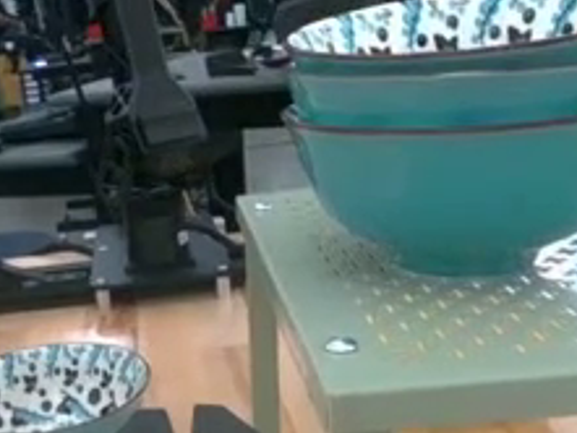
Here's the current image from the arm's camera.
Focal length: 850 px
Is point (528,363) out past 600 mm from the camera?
No.
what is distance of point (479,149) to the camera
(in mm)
253
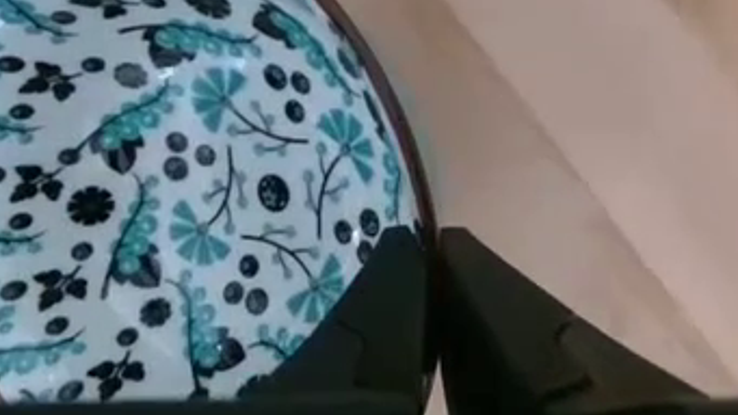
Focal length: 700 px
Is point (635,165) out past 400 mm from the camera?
No.
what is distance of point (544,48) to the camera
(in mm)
186
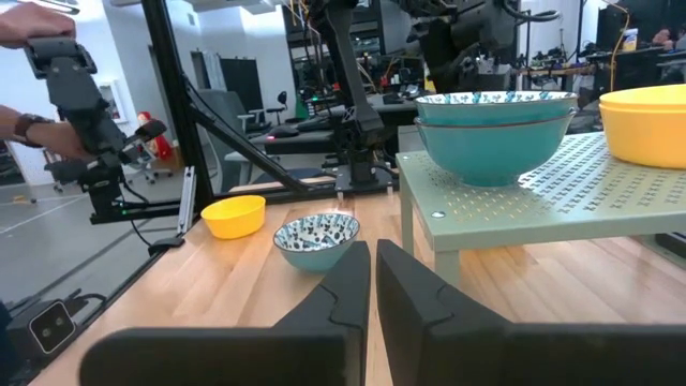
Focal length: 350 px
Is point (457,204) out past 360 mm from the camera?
No.
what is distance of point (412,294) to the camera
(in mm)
70
